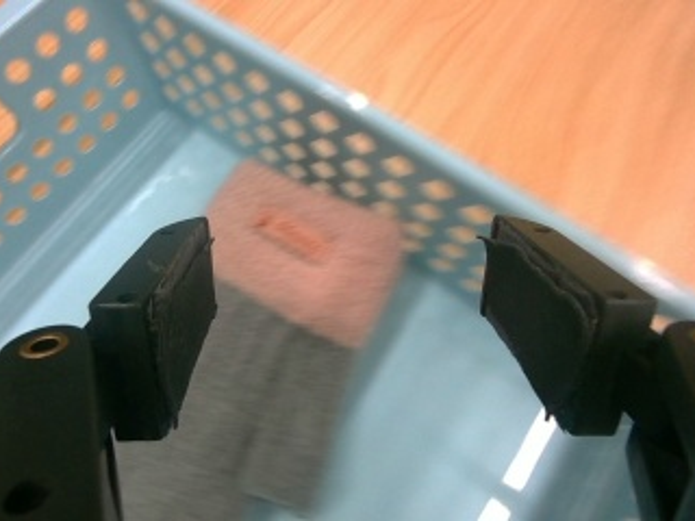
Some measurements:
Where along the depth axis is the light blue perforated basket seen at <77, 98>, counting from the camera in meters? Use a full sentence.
The light blue perforated basket seen at <77, 98> sits 0.193m from the camera.

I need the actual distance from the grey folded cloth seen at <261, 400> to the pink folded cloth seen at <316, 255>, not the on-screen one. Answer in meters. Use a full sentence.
The grey folded cloth seen at <261, 400> and the pink folded cloth seen at <316, 255> are 0.058m apart.

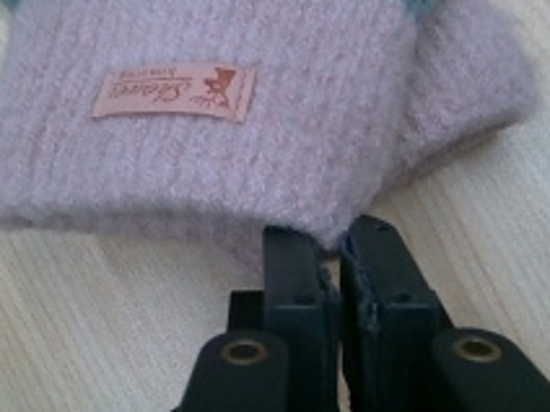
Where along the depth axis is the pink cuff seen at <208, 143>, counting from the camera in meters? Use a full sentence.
The pink cuff seen at <208, 143> sits 0.108m from the camera.

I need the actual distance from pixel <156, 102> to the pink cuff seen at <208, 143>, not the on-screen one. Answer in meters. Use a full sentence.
Pixel <156, 102> and the pink cuff seen at <208, 143> are 0.014m apart.

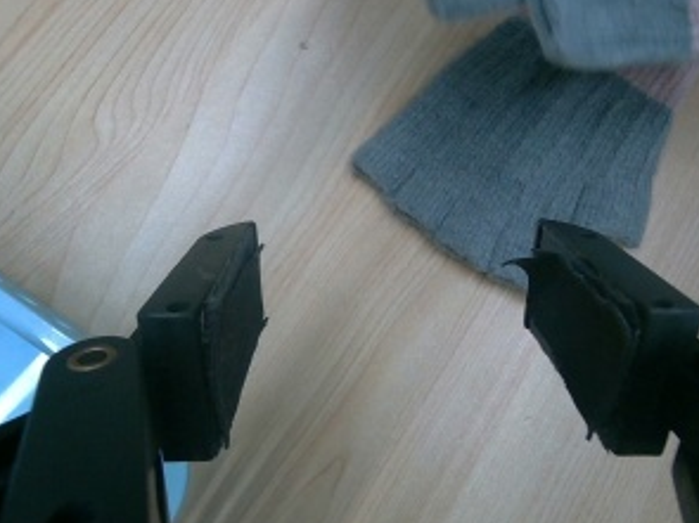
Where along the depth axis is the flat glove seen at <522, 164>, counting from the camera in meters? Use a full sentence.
The flat glove seen at <522, 164> sits 0.218m from the camera.

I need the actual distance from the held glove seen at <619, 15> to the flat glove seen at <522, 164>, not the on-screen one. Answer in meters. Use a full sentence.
The held glove seen at <619, 15> and the flat glove seen at <522, 164> are 0.074m apart.

